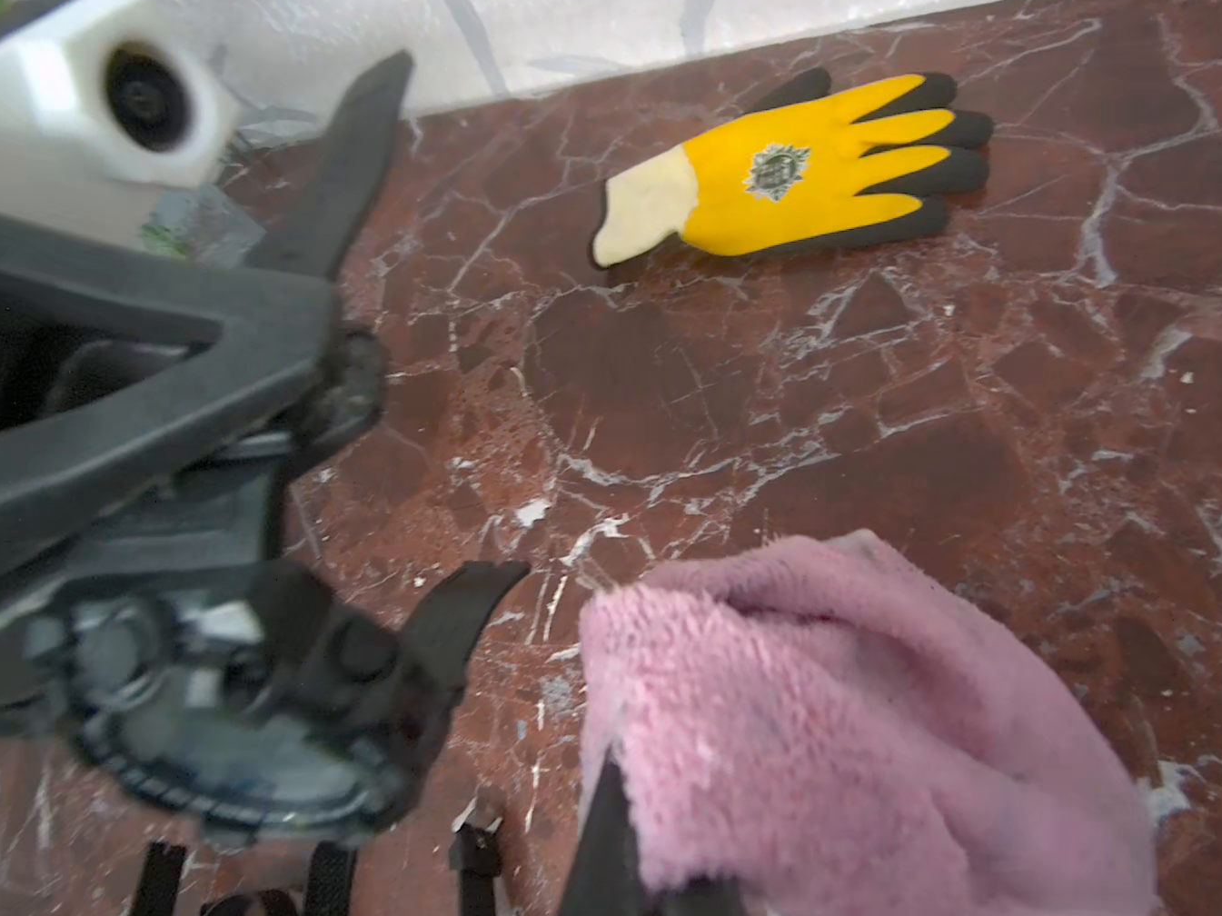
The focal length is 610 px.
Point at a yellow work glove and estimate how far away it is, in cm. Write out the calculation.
Location: (825, 170)
Endpoints: (616, 175), (981, 146)
Apparent size = sqrt((981 - 616)^2 + (175 - 146)^2) = 366 px
True size ≈ 22.8 cm
Distance from the camera = focal length * true size / apparent size = 610 * 22.8 / 366 = 38.0 cm
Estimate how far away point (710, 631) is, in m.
0.087
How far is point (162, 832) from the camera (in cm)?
34.6
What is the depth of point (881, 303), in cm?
34.2
